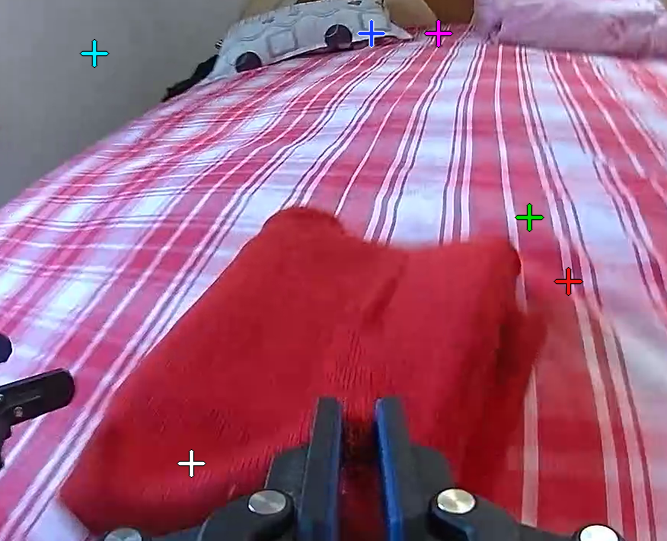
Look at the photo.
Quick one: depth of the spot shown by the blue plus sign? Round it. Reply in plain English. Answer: Roughly 4ft from the viewpoint.
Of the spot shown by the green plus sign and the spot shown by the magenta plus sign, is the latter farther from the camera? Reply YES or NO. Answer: YES
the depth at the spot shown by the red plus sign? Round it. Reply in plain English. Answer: Close to 1ft.
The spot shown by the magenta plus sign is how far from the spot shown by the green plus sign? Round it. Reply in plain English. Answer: 4ft or so.
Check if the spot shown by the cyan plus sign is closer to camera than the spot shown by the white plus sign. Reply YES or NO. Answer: NO
